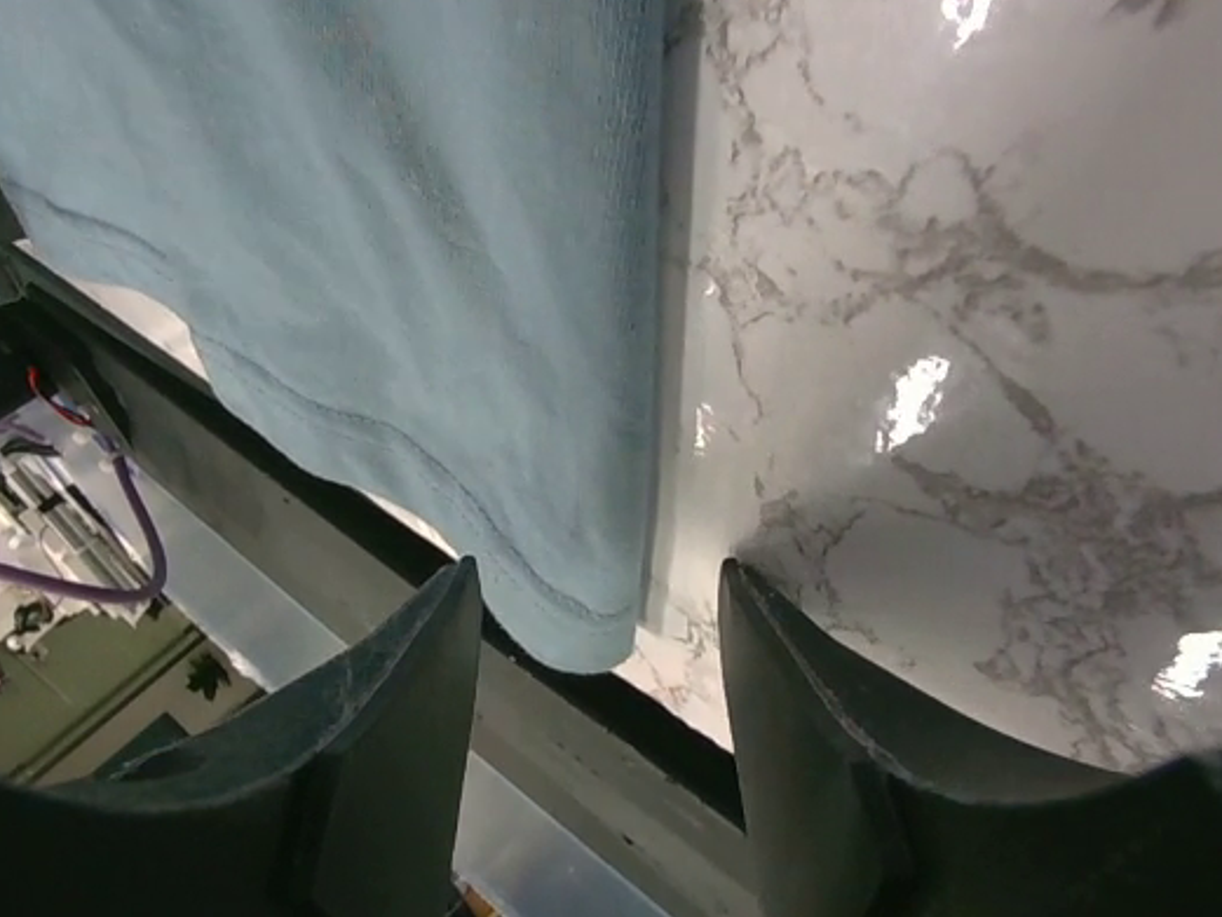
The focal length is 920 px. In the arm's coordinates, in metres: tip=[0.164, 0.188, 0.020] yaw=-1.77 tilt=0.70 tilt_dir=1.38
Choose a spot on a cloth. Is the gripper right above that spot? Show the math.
Cloth: at (343, 123)
Where the gripper would land: (640, 542)
Offset right in the image ≈ -0.059 m
Offset up in the image ≈ 0.054 m
Image right, in the arm's axes = (cos(yaw), sin(yaw)) = (cos(-1.77), sin(-1.77)) = (-0.198, -0.980)
Image up, in the arm's axes = (-sin(yaw), cos(yaw)) = (0.980, -0.198)
Move = offset right · image right + offset up · image up = -0.059 · (-0.198, -0.980) + 0.054 · (0.980, -0.198) = (0.065, 0.047) m
New position = tip + move = (0.164, 0.188) + (0.065, 0.047) = (0.229, 0.235) m
Length of the move = √(0.065² + 0.047²) = 0.080 m
Lined up (within 0.02 m)? 0.080 ≥ 0.02, so no
